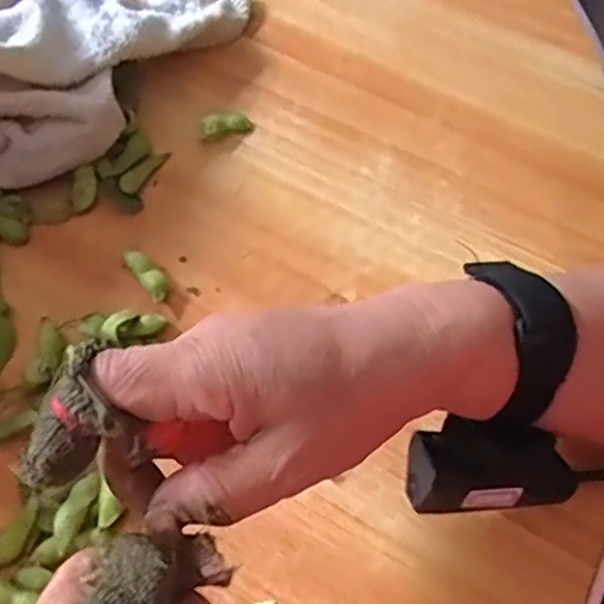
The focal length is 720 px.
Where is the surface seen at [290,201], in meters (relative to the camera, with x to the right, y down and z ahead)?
(-0.007, -0.060, 0.438)

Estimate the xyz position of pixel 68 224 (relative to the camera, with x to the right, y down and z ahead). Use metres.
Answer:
(-0.135, -0.044, 0.421)

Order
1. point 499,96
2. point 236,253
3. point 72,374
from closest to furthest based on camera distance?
point 72,374
point 236,253
point 499,96

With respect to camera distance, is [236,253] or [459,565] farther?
[236,253]

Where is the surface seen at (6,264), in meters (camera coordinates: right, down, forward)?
(-0.165, -0.021, 0.408)

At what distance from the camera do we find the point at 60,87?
417mm

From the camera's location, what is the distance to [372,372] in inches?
9.50

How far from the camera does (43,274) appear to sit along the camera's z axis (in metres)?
0.403

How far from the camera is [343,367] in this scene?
236 millimetres

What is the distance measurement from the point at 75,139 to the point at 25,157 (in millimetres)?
30

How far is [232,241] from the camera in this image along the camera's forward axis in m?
0.421

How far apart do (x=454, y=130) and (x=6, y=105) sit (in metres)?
0.267

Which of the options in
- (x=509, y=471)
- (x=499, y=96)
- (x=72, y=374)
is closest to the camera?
(x=72, y=374)

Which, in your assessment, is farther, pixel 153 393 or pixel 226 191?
pixel 226 191

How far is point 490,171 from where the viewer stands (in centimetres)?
44.7

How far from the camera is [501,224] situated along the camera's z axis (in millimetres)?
424

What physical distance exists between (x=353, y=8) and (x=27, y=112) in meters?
0.247

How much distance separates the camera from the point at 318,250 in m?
0.418

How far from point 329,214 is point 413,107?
0.341 feet

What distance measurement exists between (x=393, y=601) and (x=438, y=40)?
14.77 inches

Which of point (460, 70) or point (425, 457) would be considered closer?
point (425, 457)

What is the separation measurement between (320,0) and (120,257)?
0.835ft

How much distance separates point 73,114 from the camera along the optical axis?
410 mm
